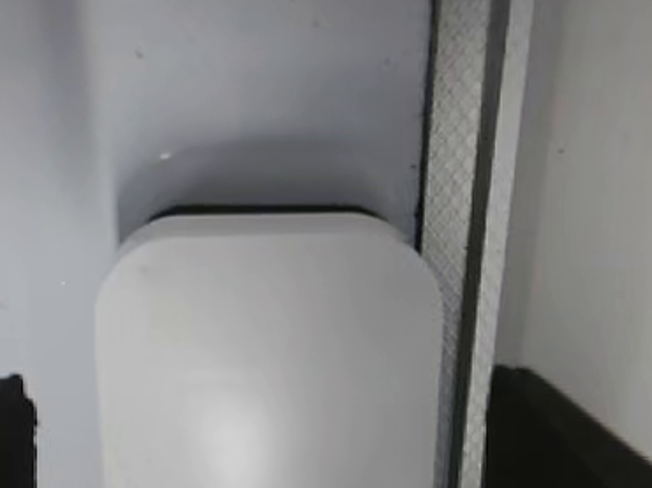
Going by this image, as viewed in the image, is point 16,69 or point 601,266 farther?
point 601,266

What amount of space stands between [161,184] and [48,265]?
0.102 feet

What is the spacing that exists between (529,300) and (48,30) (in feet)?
0.389

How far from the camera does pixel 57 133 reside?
0.170 m

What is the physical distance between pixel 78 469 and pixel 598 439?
0.141 meters

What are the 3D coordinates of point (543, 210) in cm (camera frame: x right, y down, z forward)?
(4.7, -0.7, 19.1)

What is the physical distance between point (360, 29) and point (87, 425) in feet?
0.359

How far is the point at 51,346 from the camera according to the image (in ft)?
0.623

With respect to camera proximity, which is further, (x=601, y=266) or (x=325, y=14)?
(x=601, y=266)

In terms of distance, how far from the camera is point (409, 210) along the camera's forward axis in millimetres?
182

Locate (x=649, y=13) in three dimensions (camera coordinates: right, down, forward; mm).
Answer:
(63, -45, 176)

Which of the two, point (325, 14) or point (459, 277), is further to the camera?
point (459, 277)

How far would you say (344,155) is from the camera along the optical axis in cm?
17.6

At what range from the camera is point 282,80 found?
169 mm

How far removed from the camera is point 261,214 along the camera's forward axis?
17.9 cm

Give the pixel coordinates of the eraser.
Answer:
[265, 439]

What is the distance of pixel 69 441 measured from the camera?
0.658 feet

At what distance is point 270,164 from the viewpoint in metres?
0.176
